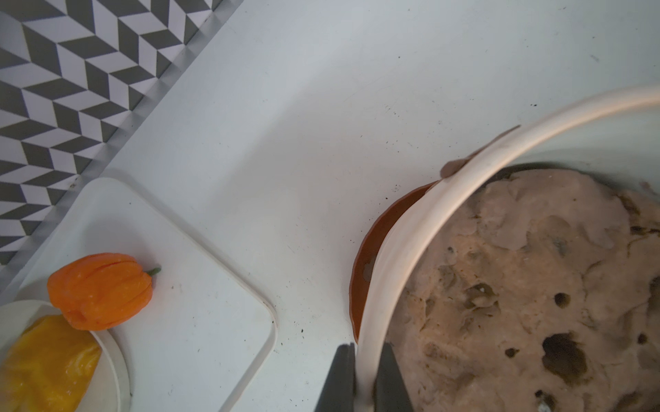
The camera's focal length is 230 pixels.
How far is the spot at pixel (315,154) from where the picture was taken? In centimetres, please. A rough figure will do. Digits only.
23
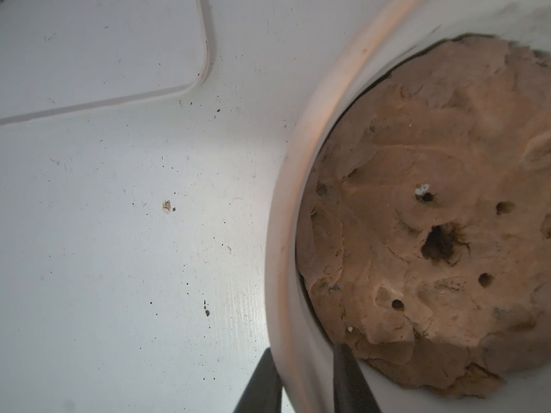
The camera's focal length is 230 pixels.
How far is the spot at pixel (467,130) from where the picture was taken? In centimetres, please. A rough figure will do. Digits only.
11
